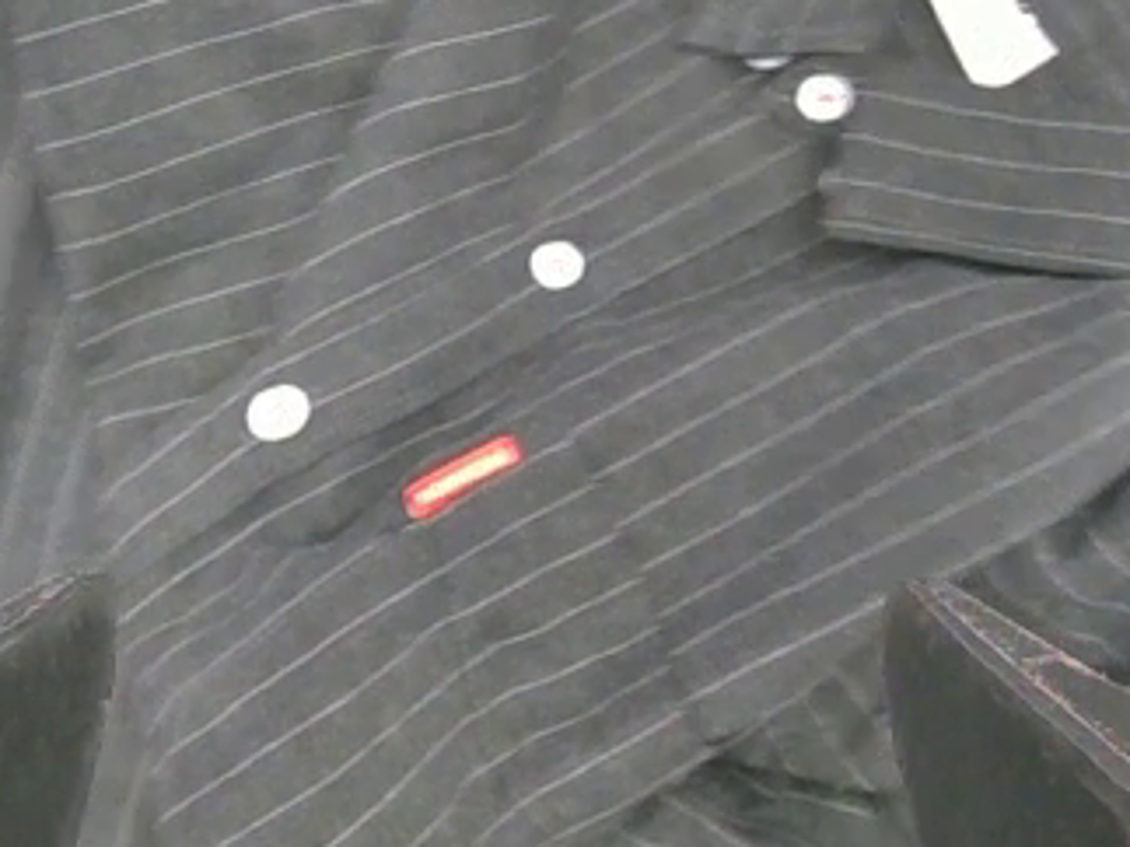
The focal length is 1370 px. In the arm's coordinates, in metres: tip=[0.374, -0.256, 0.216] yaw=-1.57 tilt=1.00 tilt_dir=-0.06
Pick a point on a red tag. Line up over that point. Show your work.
Red tag: at (453, 481)
Spot straight below the gripper: (459, 610)
Gap right in the image ≈ -0.002 m
Gap up in the image ≈ 0.027 m
Image right, in the arm's axes = (cos(yaw), sin(yaw)) = (cos(-1.57), sin(-1.57)) = (0.001, -1.000)
Image up, in the arm's axes = (-sin(yaw), cos(yaw)) = (1.000, 0.001)
Move = gap right × image right + gap up × image up = -0.002 × (0.001, -1.000) + 0.027 × (1.000, 0.001) = (0.027, 0.002) m
Target = tip + move = (0.374, -0.256) + (0.027, 0.002) = (0.401, -0.254) m
Length of the move = √(0.027² + 0.002²) = 0.027 m
Lined up before moving (within 0.02 m)? 0.027 ≥ 0.02, so no
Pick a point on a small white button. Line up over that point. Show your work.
Small white button: at (281, 411)
Spot straight below the gripper: (459, 610)
Gap right in the image ≈ -0.040 m
Gap up in the image ≈ 0.044 m
Image right, in the arm's axes = (cos(yaw), sin(yaw)) = (cos(-1.57), sin(-1.57)) = (0.001, -1.000)
Image up, in the arm's axes = (-sin(yaw), cos(yaw)) = (1.000, 0.001)
Move = gap right × image right + gap up × image up = -0.040 × (0.001, -1.000) + 0.044 × (1.000, 0.001) = (0.044, 0.040) m
Target = tip + move = (0.374, -0.256) + (0.044, 0.040) = (0.418, -0.216) m
Length of the move = √(0.044² + 0.040²) = 0.059 m
Lined up before moving (within 0.02 m)? 0.059 ≥ 0.02, so no
